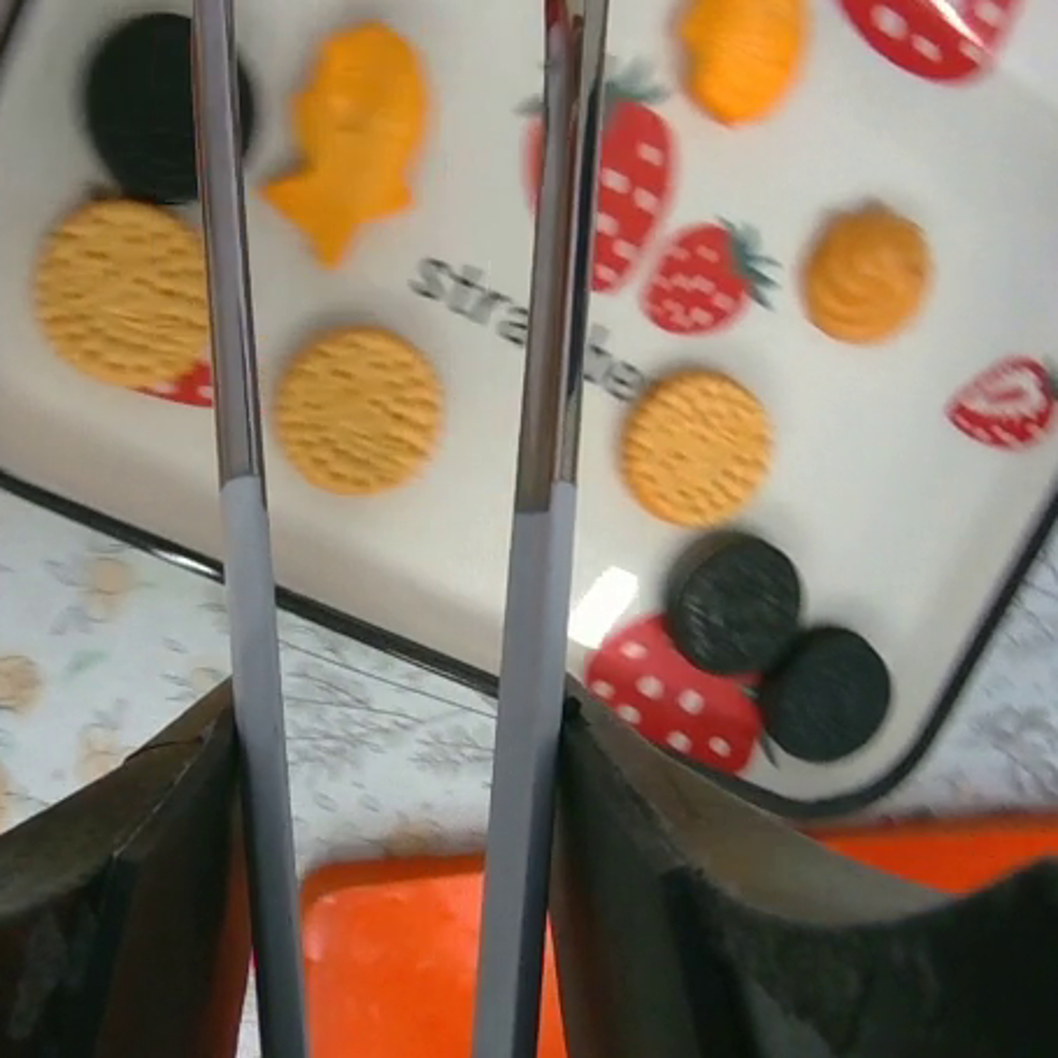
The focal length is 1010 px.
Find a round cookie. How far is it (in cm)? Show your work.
Location: (359, 401)
Edges: (359, 329), (359, 494)
Size in pixels = 494 - 329 = 165 px
Actual size ≈ 4.6 cm
Depth = focal length × actual size / size in pixels = 1010 × 4.6 / 165 = 28.2 cm
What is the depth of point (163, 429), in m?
0.29
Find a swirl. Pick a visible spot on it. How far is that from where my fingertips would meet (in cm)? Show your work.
Where the fingertips would meet: at (401, 693), depth ≈ 14.9 cm
Swirl: at (866, 277), depth ≈ 30.5 cm
Ahead = object depth - fingertip depth = 30.5 - 14.9 = 15.6 cm
Right of the fingertips ≈ 14.1 cm
Down from the fingertips ≈ -10.7 cm
Distance = √(ahead² + right² + down²) = √(15.6² + 14.1² + (-10.7)²) = 23.6 cm
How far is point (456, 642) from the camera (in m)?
0.32
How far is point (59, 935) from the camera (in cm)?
6.0
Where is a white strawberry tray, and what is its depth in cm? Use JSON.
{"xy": [1045, 156], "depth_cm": 32.0}
